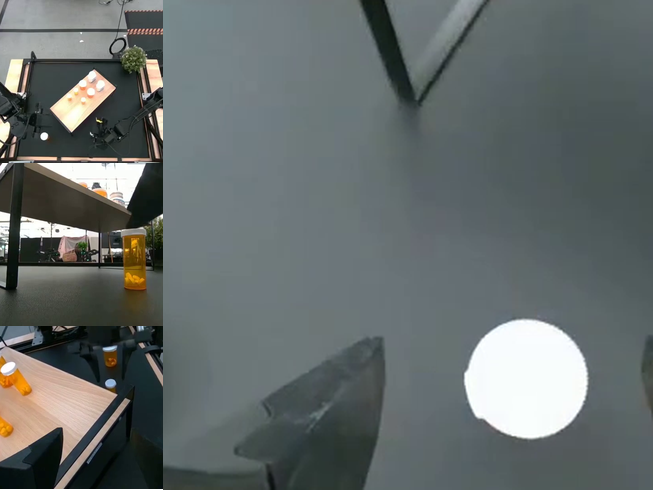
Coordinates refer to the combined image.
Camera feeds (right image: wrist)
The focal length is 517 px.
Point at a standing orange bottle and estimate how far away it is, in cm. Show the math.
Location: (527, 381)
Edge pixels: (472, 352), (582, 406)
Apparent size = √((582 − 472)² + (406 − 352)²) = 123 px
Real size ≈ 2.7 cm
Depth = focal length × real size / apparent size = 517 × 2.7 / 123 = 11.3 cm
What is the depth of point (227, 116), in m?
0.22
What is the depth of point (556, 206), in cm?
19.2
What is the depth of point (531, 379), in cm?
11.5
